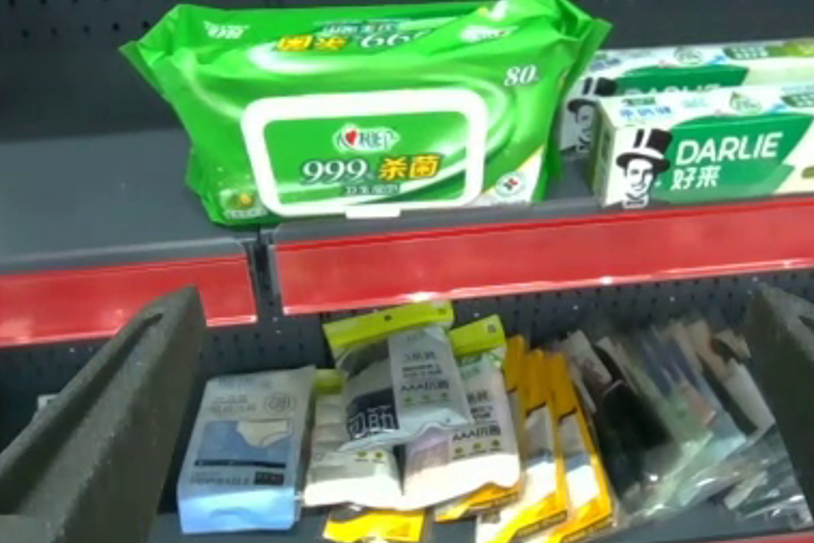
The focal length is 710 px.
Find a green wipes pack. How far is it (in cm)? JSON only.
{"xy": [364, 110], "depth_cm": 33.5}
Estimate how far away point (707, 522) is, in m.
1.004
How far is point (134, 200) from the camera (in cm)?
42.2
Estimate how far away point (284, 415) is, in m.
0.783
